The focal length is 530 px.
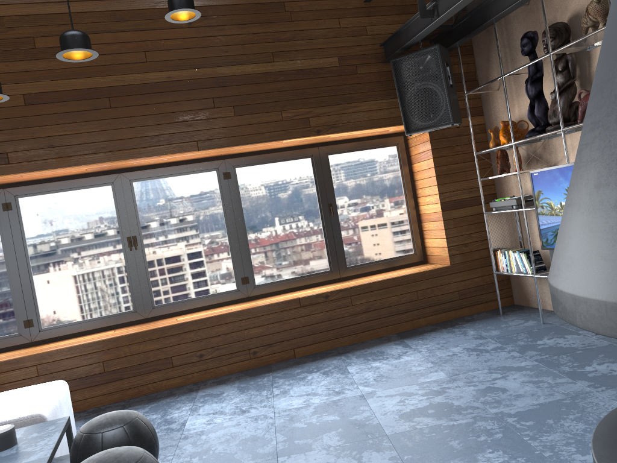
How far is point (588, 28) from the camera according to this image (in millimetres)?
3820

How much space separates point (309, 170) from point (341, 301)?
4.50ft

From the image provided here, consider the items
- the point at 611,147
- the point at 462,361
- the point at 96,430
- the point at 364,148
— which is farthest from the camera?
the point at 364,148

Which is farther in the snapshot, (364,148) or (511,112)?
(364,148)

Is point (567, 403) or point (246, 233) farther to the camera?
point (246, 233)

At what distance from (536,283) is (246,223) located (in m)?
2.67

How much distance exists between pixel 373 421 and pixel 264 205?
2.66m

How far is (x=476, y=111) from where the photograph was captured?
540cm

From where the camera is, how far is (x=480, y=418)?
2900 mm

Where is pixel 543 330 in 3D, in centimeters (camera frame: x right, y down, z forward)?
(192, 82, 438)

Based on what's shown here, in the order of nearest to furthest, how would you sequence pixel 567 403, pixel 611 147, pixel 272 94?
pixel 611 147 → pixel 567 403 → pixel 272 94

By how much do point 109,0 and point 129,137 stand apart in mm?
1138

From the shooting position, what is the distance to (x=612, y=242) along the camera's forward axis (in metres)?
1.22

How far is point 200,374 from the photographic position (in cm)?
458

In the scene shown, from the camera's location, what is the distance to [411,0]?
5.23 metres

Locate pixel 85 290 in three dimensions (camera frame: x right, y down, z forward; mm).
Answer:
(-1995, 540, 4775)

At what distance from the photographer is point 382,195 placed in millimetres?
5603

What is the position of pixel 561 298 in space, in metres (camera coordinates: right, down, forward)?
(0.66, 0.18, 1.40)

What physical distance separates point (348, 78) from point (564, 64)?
1.84 meters

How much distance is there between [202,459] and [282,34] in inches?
142

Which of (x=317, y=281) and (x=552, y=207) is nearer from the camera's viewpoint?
(x=552, y=207)

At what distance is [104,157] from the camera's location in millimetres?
4405

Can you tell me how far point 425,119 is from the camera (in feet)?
15.5
